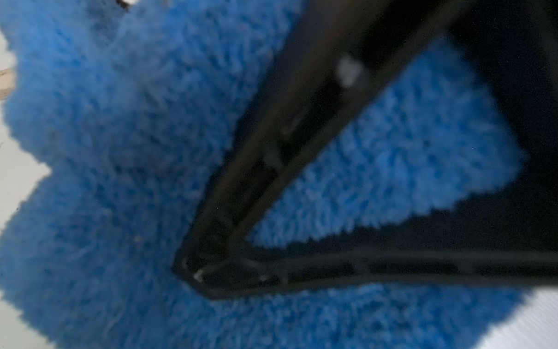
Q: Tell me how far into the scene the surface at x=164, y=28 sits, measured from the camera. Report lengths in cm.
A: around 5 cm
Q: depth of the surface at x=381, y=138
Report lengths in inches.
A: around 2 in
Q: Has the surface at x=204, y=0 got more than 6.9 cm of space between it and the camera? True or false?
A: false
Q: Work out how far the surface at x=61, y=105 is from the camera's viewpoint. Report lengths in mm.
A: around 48 mm
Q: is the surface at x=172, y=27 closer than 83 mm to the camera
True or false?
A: true
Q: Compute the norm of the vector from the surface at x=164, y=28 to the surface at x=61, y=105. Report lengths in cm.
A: around 2 cm
